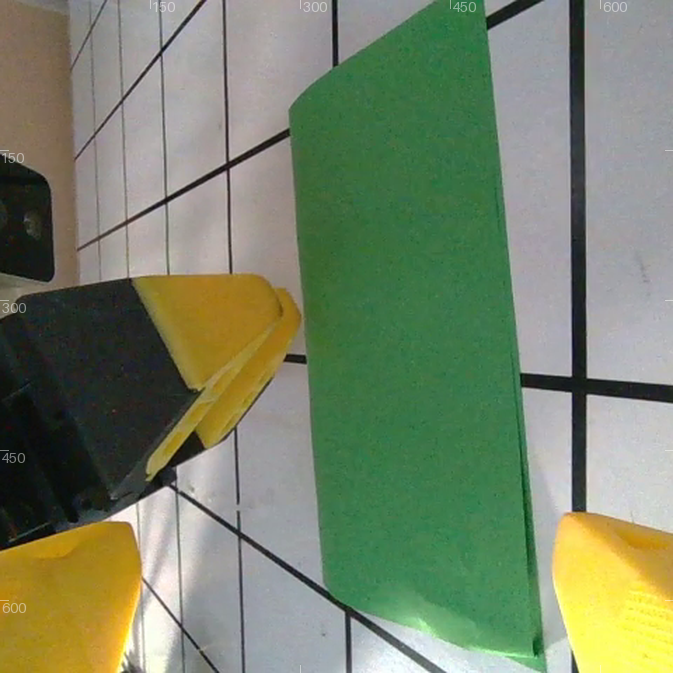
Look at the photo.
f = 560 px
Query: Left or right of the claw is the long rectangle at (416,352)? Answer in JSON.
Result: {"estimate": "right"}
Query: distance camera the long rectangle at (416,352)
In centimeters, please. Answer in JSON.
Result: {"estimate_cm": 18.4}
